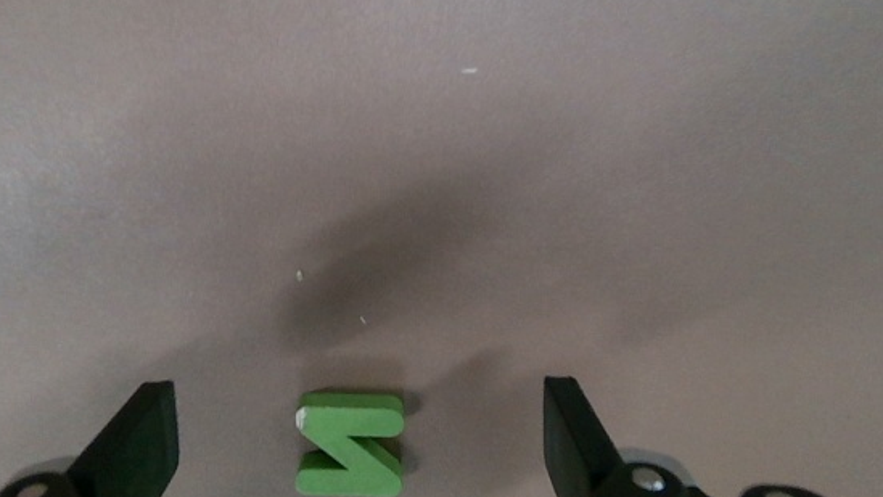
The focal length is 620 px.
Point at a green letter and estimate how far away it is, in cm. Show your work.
Location: (351, 443)
Edge pixels: (349, 393), (349, 496)
Size in pixels = 496 - 393 = 103 px
True size ≈ 3.1 cm
Distance from the camera = focal length × true size / size in pixels = 620 × 3.1 / 103 = 18.7 cm
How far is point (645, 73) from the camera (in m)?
0.166
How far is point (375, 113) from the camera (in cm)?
16.9
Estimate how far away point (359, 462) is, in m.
0.180
